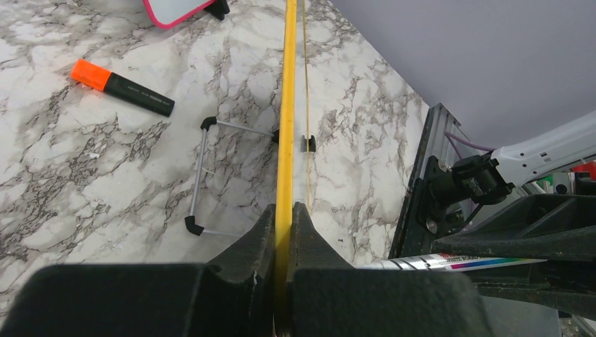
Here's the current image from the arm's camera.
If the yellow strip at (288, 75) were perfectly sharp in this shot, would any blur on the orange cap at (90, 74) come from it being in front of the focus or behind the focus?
behind the focus
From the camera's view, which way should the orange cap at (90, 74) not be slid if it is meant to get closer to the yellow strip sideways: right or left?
left
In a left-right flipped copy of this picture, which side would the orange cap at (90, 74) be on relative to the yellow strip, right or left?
right
